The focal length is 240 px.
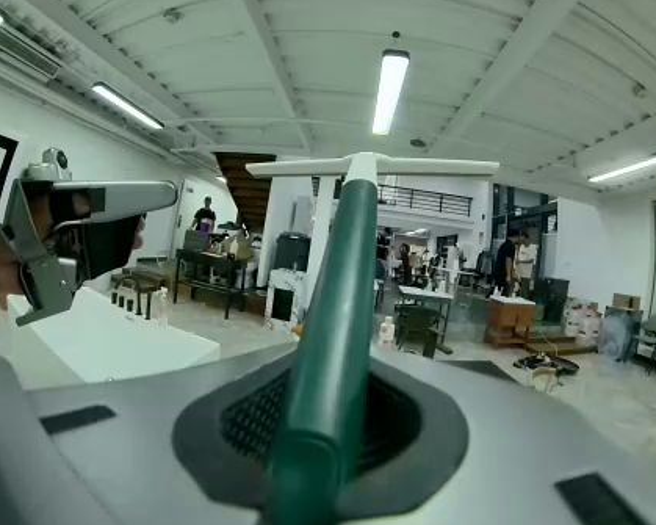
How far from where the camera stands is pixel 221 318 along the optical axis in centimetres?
322.6

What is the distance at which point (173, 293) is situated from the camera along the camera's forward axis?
11.799 ft

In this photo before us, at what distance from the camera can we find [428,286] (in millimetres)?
3413

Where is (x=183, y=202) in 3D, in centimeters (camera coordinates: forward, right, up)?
(456.3, -314.9, 121.2)

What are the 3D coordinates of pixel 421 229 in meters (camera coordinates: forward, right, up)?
(5.558, 2.309, 0.762)

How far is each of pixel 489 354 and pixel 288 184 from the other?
4.329 metres

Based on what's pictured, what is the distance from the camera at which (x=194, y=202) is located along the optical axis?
15.721ft

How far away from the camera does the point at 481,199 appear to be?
5075 mm

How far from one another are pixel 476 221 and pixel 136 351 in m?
6.404

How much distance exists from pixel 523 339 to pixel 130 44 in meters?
6.406

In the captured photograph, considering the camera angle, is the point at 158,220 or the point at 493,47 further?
the point at 158,220

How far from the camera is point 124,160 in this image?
3328mm

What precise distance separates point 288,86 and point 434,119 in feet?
5.707

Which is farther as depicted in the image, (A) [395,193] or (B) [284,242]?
(A) [395,193]

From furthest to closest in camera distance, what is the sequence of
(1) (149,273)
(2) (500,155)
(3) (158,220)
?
(3) (158,220)
(1) (149,273)
(2) (500,155)

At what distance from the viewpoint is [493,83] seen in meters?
1.348

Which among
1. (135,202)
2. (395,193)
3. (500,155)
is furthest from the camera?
(395,193)

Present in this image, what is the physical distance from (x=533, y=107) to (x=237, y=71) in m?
3.116

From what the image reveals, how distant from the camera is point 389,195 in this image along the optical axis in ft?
18.254

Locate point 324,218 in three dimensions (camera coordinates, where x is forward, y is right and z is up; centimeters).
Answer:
(347.5, -4.6, 64.7)

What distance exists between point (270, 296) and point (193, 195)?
10.826ft

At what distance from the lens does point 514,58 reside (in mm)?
1031

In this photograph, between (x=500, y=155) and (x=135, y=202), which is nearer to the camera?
(x=135, y=202)
